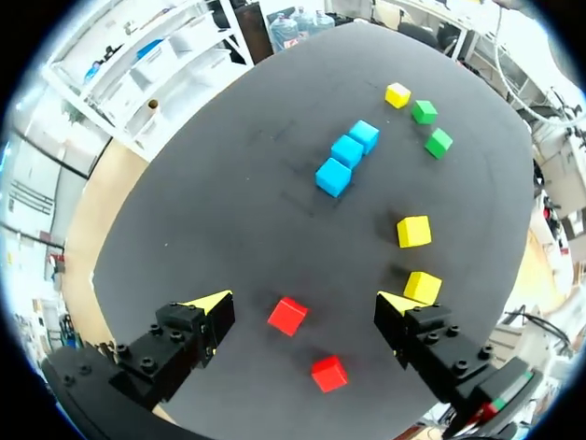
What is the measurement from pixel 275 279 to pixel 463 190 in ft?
0.981

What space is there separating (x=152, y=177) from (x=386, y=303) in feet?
1.356

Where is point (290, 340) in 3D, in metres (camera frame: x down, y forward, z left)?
(0.143, 0.203, 0.005)

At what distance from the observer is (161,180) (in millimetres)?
301

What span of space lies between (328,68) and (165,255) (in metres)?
0.460

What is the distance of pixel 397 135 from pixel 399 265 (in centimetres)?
19.1

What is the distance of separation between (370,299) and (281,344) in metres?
0.120

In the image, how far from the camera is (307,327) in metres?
0.205

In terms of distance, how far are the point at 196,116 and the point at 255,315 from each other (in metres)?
0.383

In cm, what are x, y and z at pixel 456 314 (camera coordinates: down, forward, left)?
(12.6, 17.0, -21.6)

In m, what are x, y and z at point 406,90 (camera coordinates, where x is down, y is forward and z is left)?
(-0.220, 0.235, -0.186)

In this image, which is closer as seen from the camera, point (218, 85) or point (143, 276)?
point (143, 276)

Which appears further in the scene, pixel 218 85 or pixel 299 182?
pixel 218 85

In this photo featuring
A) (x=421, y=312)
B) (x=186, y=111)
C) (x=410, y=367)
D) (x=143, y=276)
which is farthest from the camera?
(x=186, y=111)

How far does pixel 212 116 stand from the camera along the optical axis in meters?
0.321

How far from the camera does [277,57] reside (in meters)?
0.351

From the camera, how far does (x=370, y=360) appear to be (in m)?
0.179

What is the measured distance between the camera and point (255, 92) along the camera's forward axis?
0.319 meters

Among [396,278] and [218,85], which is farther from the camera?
[218,85]

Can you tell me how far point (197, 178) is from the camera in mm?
284

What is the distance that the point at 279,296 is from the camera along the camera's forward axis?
0.720 feet

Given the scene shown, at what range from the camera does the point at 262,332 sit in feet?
0.692

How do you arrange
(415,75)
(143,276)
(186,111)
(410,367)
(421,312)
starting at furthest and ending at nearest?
(186,111)
(415,75)
(143,276)
(410,367)
(421,312)
